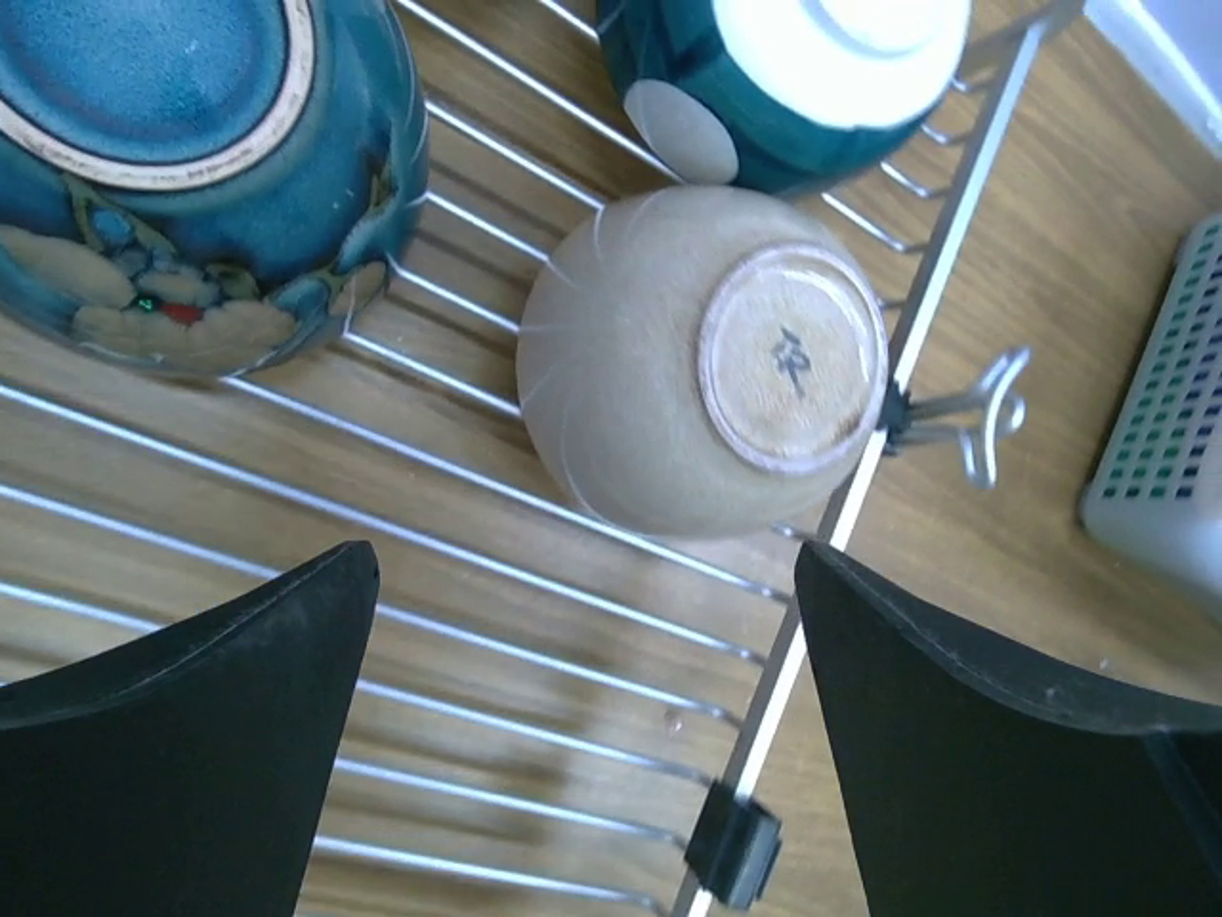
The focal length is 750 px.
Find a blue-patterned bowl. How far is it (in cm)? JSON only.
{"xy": [774, 96], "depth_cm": 20.4}
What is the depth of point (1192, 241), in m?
0.411
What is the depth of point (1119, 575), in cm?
42.4
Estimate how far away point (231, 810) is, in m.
0.096
